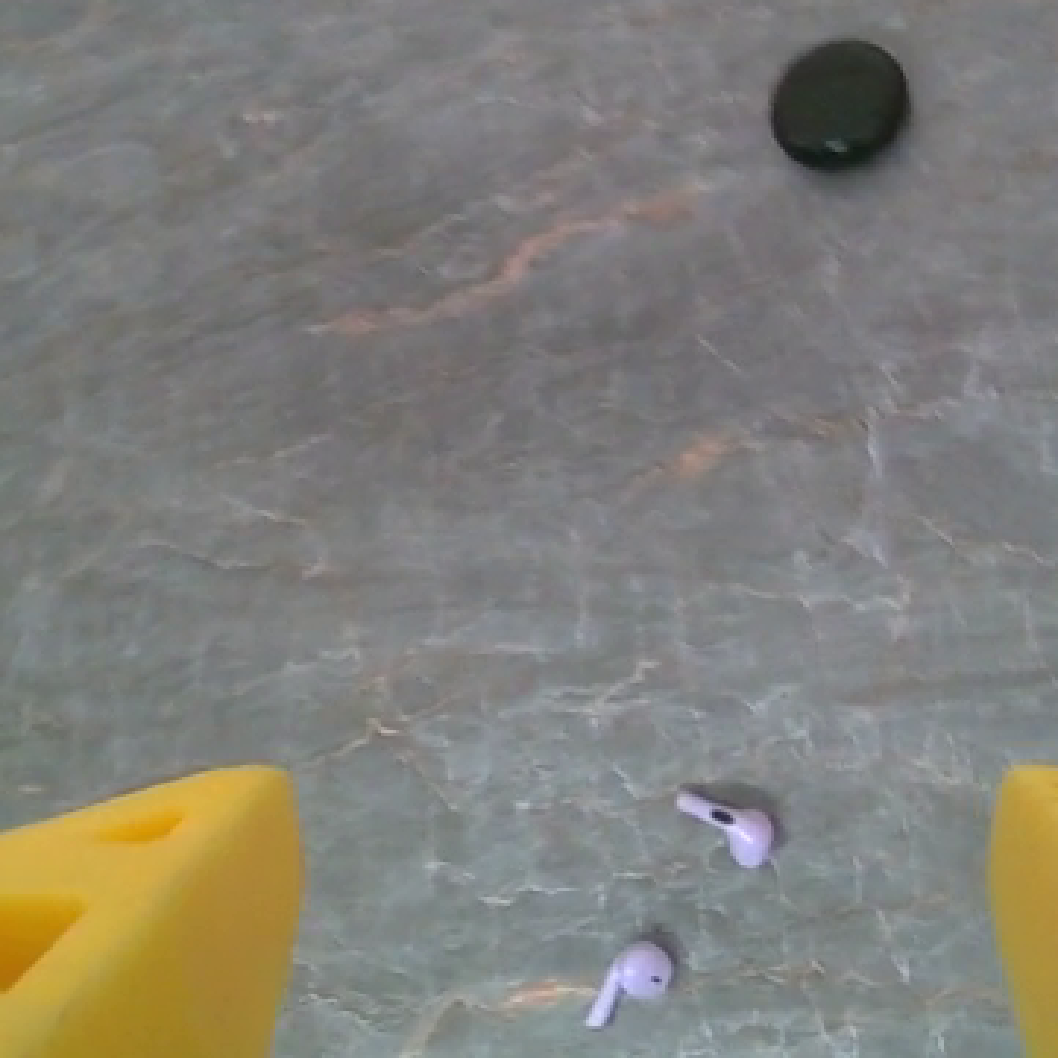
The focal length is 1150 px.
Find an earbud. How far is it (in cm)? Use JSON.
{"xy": [643, 968], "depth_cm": 34.4}
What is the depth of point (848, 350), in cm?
38.8
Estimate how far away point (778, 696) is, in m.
0.362
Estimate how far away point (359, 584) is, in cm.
43.3
